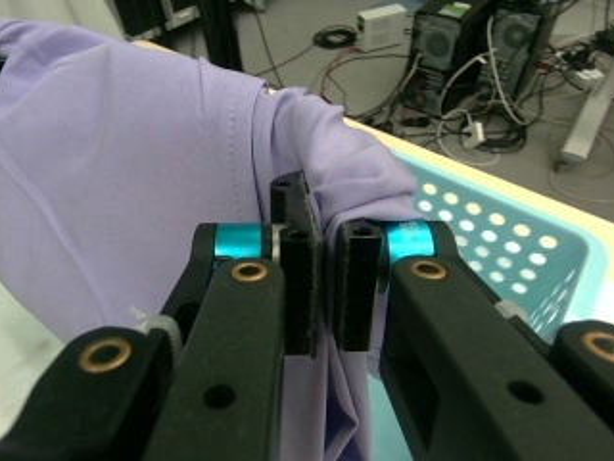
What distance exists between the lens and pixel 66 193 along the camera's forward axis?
0.14 meters

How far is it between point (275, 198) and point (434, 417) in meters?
0.06

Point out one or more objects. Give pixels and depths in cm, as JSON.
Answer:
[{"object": "basket", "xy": [507, 239], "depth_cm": 26.7}, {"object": "garment", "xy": [112, 164], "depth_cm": 14.0}]

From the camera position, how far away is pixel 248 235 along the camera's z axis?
9.0 cm

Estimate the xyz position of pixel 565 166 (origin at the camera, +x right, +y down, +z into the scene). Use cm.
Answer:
(80.3, -20.1, 135.2)

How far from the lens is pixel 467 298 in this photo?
69 mm

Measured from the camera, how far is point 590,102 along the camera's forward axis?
4.756 feet

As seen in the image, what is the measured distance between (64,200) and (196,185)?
0.183 ft

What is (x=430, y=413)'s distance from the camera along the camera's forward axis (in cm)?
6.9

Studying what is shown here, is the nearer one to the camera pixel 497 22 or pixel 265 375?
pixel 265 375

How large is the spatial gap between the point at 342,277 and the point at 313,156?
0.108 ft

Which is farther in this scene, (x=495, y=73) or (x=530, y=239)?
(x=495, y=73)

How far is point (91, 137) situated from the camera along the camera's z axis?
0.455ft

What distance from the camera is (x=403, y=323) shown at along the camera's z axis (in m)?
0.07

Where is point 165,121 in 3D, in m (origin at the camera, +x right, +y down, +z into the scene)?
(-0.045, -0.035, 0.130)

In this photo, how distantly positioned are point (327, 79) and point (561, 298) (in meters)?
1.76

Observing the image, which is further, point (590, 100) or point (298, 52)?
point (298, 52)

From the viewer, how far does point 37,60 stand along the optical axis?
14.6 cm
